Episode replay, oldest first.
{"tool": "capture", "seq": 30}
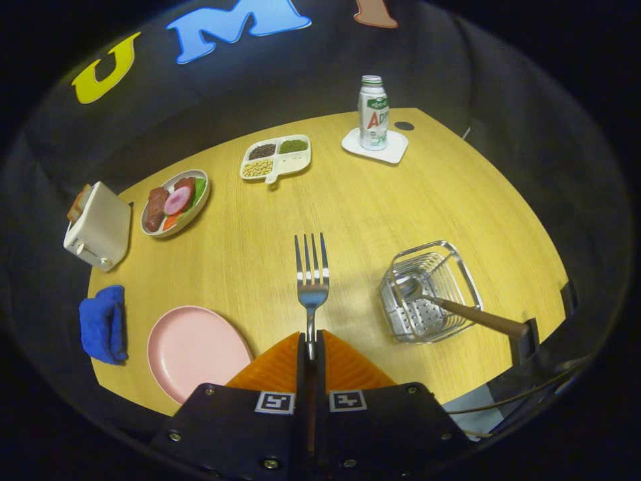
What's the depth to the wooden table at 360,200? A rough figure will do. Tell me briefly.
Around 368 mm.
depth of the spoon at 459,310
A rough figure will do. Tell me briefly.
161 mm.
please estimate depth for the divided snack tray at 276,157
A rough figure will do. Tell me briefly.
About 456 mm.
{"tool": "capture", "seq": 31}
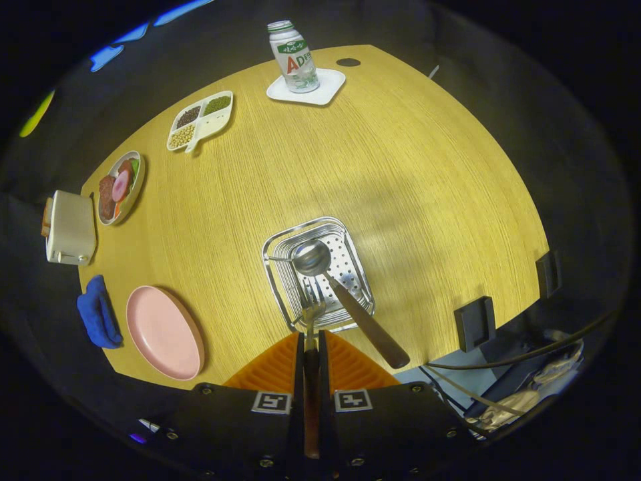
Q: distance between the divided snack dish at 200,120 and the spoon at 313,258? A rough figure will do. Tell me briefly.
roughly 405 mm
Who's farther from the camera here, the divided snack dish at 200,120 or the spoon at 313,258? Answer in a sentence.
That's the divided snack dish.
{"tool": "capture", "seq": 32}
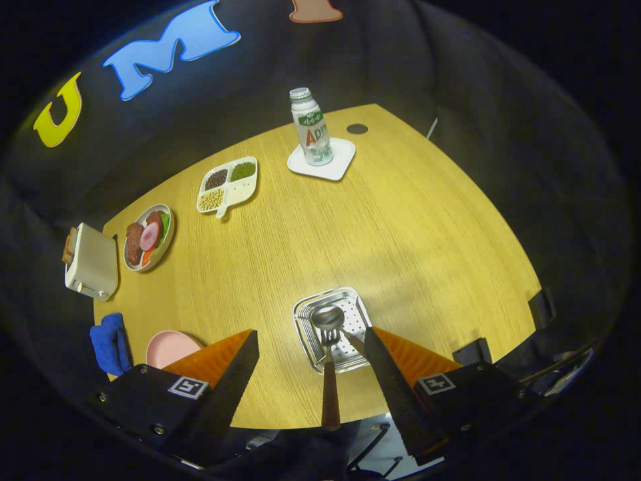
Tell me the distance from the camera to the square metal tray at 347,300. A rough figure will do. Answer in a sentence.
It's about 296 mm away.
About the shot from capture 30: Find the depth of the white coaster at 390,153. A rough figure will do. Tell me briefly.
Roughly 421 mm.
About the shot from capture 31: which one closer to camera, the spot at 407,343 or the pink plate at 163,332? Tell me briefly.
Closer: the spot at 407,343
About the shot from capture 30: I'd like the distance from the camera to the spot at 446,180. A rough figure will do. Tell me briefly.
About 370 mm from the camera.
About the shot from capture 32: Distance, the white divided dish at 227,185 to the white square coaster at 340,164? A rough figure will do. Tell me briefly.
Approximately 269 mm.
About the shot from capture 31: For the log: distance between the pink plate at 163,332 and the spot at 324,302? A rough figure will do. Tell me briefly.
Straight line: 312 mm.
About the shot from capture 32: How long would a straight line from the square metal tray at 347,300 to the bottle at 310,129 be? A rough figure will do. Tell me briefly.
Estimated: 344 mm.
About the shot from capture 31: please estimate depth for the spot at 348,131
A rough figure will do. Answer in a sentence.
The spot at 348,131 sits about 302 mm away.
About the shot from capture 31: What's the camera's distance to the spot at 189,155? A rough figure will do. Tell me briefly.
Roughly 344 mm.
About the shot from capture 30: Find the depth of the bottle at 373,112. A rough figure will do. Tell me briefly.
Maybe 346 mm.
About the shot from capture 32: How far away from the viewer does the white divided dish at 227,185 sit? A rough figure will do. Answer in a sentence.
It's about 474 mm away.
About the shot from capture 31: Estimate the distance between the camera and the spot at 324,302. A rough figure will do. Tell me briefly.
About 246 mm.
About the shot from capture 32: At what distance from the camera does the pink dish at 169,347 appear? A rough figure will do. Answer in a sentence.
The depth is 302 mm.
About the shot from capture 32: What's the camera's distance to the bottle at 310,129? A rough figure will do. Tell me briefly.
358 mm or so.
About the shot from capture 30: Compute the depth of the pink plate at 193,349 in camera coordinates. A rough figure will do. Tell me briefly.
About 252 mm.
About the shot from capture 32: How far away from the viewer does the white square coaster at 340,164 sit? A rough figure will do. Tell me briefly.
Depth: 443 mm.
